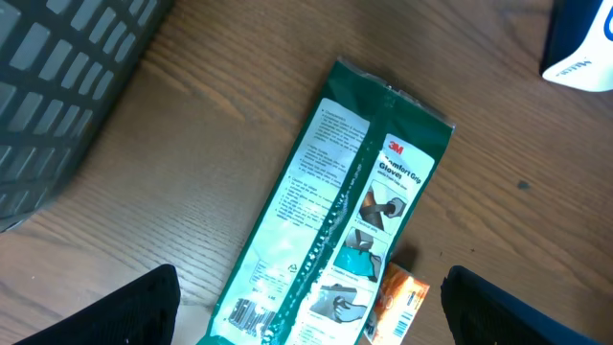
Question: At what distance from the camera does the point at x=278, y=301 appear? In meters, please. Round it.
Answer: 0.28 meters, roughly.

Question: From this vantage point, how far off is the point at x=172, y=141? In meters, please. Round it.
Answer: 0.31 meters from the camera.

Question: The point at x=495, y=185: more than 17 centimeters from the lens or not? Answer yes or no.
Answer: yes

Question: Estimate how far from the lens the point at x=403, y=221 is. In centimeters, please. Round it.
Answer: It's 31 centimeters away.

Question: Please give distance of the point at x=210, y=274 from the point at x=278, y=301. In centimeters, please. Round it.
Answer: About 8 centimeters, straight-line.

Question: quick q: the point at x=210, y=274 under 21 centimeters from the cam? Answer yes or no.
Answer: no

